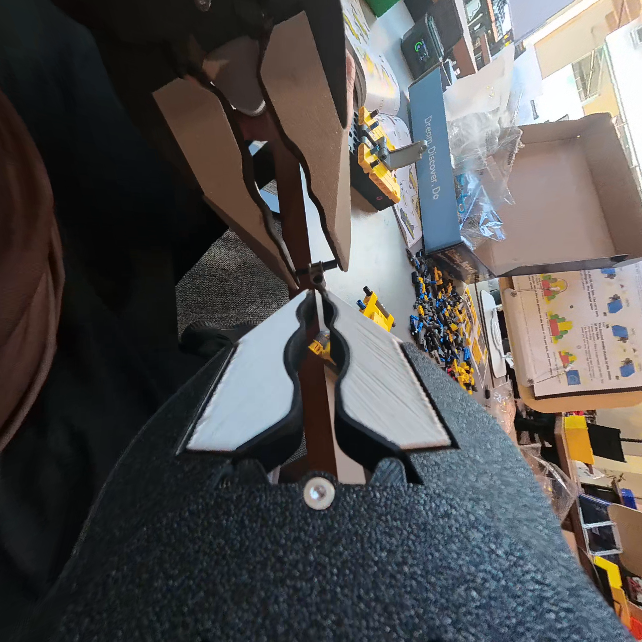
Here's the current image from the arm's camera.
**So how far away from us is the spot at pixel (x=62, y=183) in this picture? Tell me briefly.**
Estimated at 21.0 centimetres.

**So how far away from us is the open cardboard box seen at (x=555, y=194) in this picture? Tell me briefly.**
Around 57.1 centimetres.

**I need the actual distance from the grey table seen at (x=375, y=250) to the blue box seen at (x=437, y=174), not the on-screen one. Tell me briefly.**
22.2 centimetres or so.

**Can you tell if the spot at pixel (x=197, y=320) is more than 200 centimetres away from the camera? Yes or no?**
No

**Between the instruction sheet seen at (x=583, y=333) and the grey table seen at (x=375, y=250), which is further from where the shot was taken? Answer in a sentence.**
It's the instruction sheet.

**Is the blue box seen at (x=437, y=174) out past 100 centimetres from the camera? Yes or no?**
No

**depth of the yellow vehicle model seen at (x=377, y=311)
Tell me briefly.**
Maybe 24.4 centimetres.

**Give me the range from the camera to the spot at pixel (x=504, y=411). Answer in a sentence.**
Its depth is about 49.9 centimetres.

